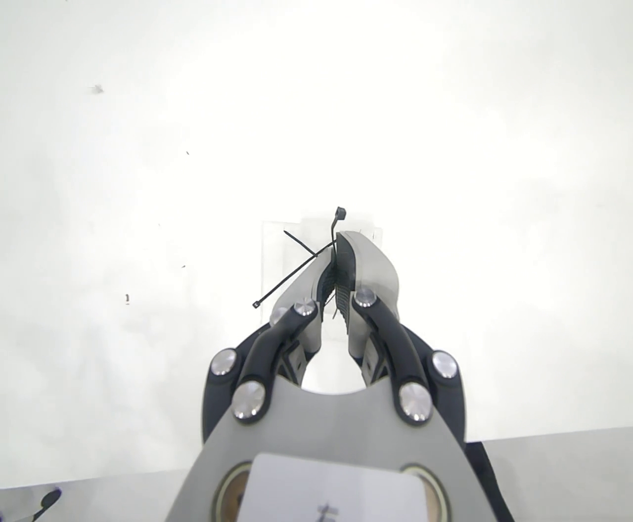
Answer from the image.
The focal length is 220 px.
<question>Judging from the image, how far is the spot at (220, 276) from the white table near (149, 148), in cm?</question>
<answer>14.2</answer>
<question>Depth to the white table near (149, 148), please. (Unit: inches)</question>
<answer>8.5</answer>
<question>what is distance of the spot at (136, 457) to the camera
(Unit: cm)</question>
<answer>26.8</answer>
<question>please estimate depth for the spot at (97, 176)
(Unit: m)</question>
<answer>0.225</answer>
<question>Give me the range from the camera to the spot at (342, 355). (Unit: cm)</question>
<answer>22.6</answer>
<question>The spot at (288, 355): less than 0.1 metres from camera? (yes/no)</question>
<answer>Yes.</answer>
